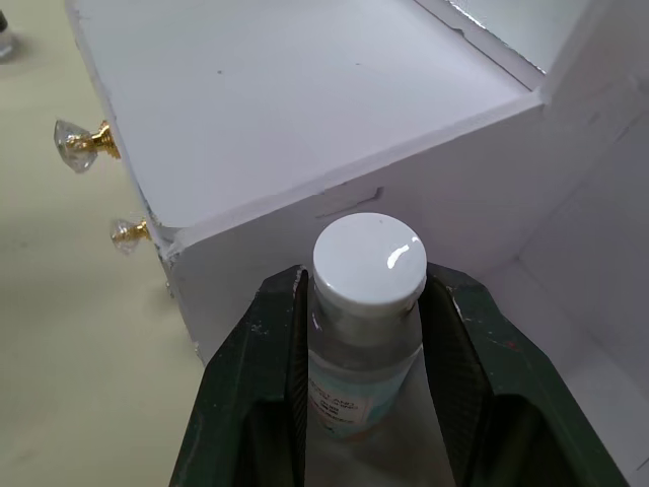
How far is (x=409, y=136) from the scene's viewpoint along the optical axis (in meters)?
0.106

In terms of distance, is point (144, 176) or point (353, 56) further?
point (353, 56)

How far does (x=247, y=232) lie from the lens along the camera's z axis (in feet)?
0.304

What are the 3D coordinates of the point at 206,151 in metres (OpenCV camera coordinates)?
(-0.030, -0.022, 0.100)

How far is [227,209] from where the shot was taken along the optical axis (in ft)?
0.288

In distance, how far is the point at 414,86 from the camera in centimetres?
12.3

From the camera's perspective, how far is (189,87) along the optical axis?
115mm

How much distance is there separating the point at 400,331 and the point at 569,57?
0.093 meters

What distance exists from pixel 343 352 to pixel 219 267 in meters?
0.036

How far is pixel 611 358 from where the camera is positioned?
7.23 inches

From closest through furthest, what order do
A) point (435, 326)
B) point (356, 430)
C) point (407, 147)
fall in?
point (435, 326)
point (407, 147)
point (356, 430)

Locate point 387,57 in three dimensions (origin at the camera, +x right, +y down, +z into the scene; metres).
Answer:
(0.021, -0.061, 0.133)

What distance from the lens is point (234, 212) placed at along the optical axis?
88mm

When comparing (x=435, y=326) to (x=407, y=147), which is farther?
(x=407, y=147)

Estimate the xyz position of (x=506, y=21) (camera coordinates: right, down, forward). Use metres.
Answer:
(0.060, -0.072, 0.132)

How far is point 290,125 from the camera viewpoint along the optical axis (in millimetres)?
108

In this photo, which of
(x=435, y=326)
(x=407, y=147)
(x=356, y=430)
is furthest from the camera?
(x=356, y=430)

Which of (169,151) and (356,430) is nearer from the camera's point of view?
(169,151)

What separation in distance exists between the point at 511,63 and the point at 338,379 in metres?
0.110

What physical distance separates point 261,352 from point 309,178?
0.045 meters

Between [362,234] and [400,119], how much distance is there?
0.043 m

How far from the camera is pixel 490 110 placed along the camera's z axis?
117 mm

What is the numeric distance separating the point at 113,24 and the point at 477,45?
0.400ft
